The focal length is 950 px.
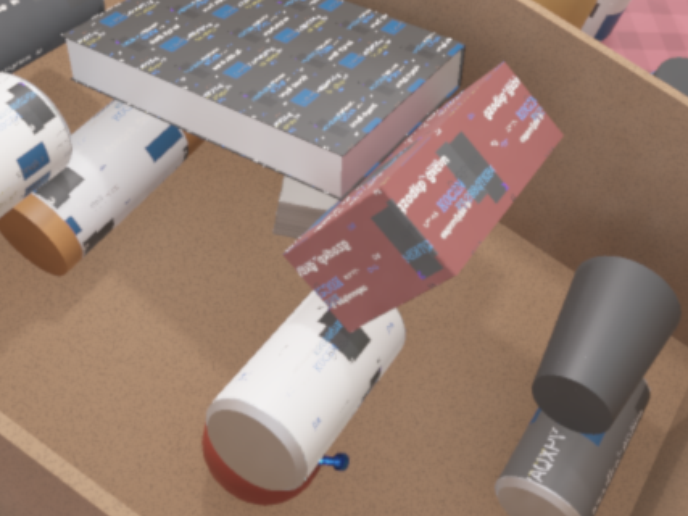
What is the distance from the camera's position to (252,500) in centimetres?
60.1

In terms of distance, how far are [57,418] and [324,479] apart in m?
0.179

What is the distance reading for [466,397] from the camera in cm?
70.1

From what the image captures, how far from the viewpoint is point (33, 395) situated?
2.134 ft

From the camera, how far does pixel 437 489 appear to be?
0.665 m

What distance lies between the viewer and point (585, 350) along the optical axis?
589 mm

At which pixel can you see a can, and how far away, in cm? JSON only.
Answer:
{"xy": [566, 473], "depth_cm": 61.5}

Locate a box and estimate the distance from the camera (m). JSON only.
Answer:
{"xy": [427, 202], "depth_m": 0.494}

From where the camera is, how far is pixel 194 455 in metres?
0.649

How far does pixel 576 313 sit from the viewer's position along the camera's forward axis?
0.612 meters

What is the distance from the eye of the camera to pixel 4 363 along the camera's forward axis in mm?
658

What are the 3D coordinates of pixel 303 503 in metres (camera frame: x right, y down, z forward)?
(-0.025, 0.160, 0.646)

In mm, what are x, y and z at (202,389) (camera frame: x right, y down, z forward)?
(-96, 89, 671)
